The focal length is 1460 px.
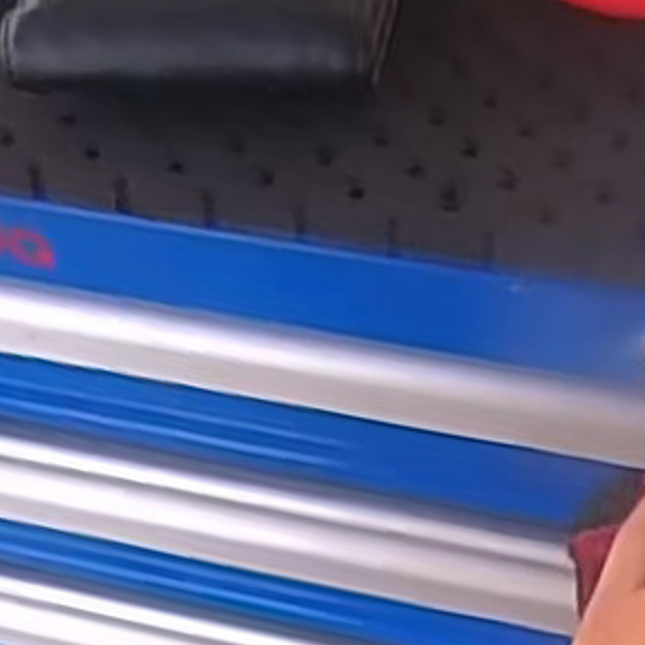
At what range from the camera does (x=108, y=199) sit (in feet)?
1.146

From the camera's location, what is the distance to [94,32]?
13.90 inches

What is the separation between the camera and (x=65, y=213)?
356mm

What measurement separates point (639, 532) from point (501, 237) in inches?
3.10

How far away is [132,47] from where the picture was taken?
1.146 feet

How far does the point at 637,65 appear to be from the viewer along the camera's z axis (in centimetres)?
36.6

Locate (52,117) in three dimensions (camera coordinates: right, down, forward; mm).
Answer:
(-67, -51, 362)

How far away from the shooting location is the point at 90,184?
35.1 cm

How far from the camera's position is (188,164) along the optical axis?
1.145 feet

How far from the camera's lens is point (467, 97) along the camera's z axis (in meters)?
0.358

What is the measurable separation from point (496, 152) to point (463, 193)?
0.058 feet

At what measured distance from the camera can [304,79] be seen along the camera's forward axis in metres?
0.343

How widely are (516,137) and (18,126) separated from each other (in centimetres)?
12.3

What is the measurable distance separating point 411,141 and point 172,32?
63mm

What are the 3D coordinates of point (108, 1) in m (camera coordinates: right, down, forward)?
(-0.052, -0.078, 0.356)

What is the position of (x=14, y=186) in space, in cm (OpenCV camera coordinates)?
(-7.5, -3.3, 35.7)
